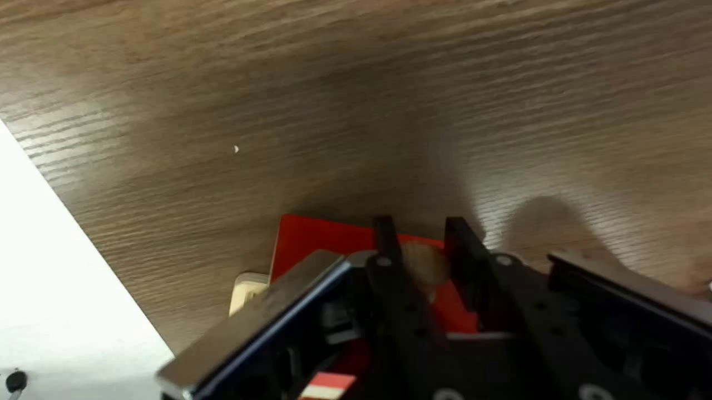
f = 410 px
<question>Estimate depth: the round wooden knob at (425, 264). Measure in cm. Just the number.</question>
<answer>15.1</answer>
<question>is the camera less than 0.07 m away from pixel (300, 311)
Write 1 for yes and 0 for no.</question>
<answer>0</answer>
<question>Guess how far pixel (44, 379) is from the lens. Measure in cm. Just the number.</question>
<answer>137.1</answer>
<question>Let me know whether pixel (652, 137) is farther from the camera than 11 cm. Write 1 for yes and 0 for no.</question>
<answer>1</answer>
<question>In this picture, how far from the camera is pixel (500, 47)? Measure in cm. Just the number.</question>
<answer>16.7</answer>
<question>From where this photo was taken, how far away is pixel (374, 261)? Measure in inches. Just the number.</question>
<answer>5.0</answer>
